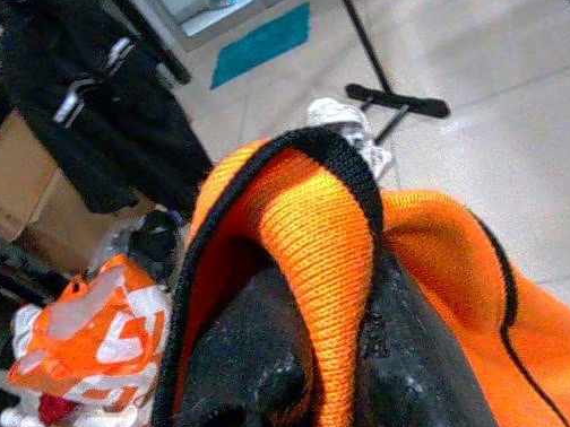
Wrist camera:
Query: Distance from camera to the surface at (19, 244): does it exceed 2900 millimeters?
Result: No.
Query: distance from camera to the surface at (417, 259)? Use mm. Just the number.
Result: 101
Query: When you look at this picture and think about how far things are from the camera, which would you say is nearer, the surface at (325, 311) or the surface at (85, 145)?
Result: surface at (325, 311)
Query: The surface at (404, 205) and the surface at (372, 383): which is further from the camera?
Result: surface at (404, 205)
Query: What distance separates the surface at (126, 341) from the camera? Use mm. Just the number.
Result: 1071
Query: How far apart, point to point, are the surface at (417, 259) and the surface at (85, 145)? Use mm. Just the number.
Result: 793
